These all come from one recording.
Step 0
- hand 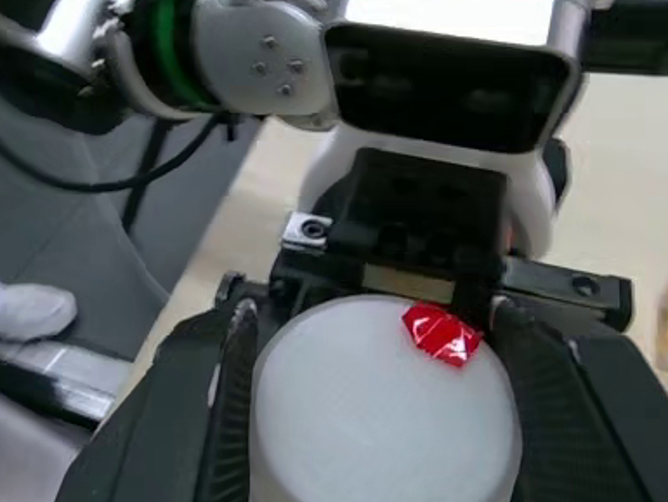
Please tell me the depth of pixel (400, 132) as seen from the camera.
14.0 centimetres
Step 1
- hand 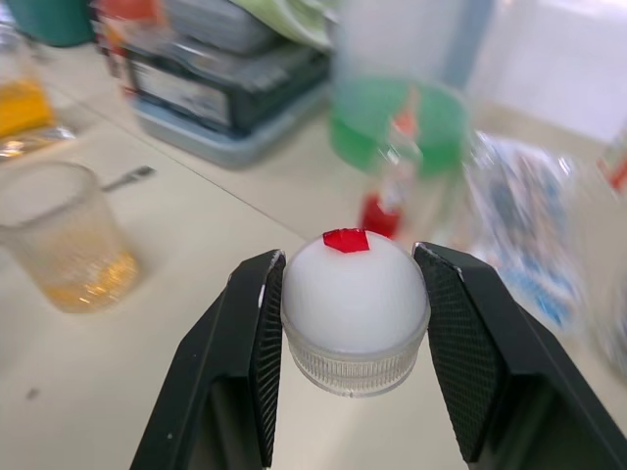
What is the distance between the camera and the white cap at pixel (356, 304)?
8.6 centimetres
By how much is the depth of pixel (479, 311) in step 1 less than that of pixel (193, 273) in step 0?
28.7 centimetres
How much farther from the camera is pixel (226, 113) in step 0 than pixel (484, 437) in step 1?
21.7 centimetres
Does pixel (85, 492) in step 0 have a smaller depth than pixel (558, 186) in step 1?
yes
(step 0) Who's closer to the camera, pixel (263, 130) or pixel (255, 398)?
pixel (255, 398)
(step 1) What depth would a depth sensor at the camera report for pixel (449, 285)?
8.0 centimetres
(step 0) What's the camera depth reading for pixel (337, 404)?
9.1 centimetres
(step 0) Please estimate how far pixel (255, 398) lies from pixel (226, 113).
20.8 centimetres
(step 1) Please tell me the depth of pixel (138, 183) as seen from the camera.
40.6 centimetres
